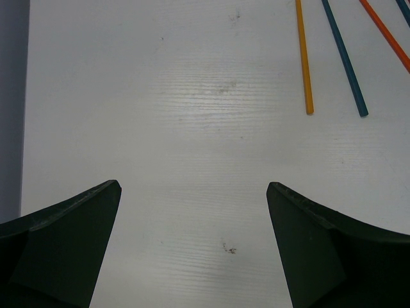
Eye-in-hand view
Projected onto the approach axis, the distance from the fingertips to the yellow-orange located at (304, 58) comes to 0.18 meters.
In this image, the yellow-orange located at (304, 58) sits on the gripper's right.
